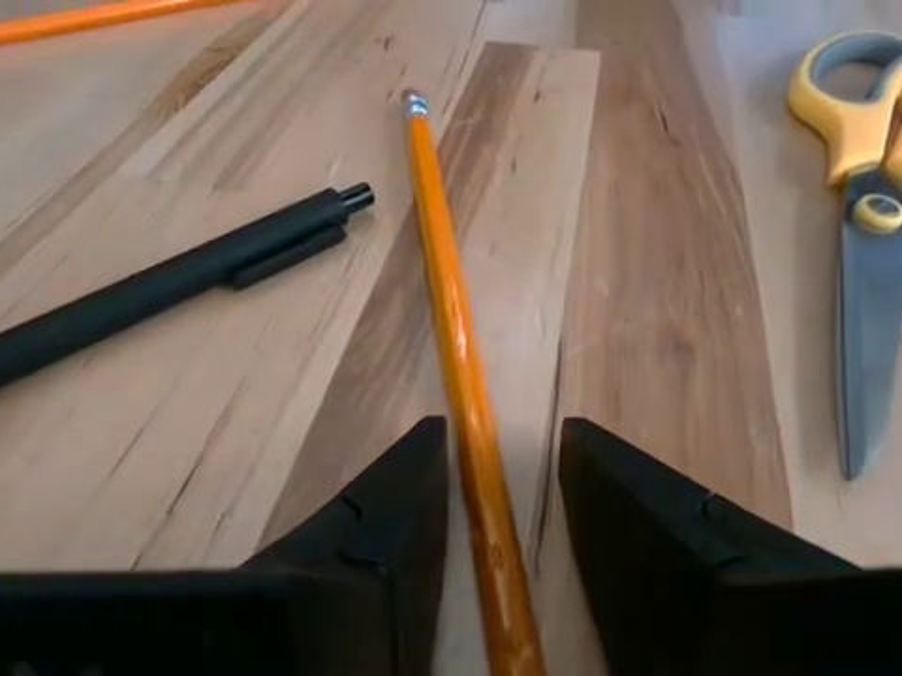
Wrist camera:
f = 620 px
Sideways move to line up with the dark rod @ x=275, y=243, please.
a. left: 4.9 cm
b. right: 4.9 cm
a
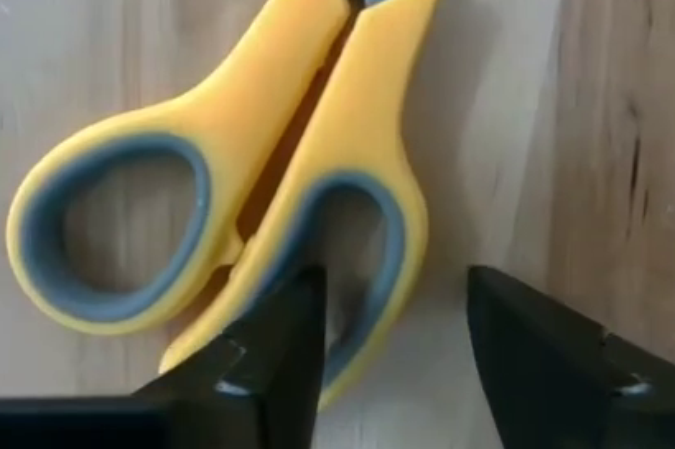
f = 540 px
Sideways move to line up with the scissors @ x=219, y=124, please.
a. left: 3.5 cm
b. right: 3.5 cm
a
